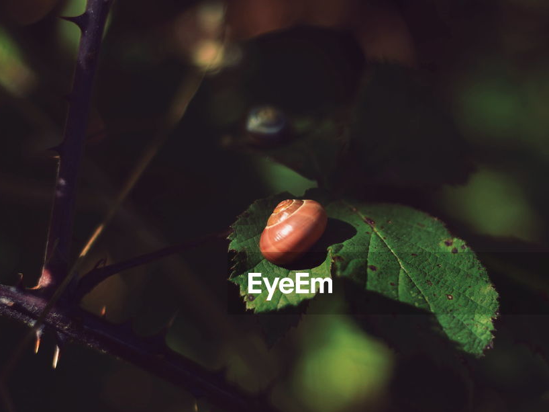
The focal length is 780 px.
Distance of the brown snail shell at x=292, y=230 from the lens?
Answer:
About 18.2 centimeters.
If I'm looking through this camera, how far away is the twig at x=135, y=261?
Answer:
About 18.1 centimeters.
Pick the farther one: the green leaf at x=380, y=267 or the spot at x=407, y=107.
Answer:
The spot at x=407, y=107.
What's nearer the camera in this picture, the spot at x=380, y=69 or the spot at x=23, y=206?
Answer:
The spot at x=380, y=69.
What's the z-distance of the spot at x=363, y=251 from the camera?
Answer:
About 19.3 centimeters.
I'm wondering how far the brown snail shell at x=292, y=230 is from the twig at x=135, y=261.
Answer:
About 3.7 centimeters.
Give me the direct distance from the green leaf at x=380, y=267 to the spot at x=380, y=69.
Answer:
About 7.2 centimeters.
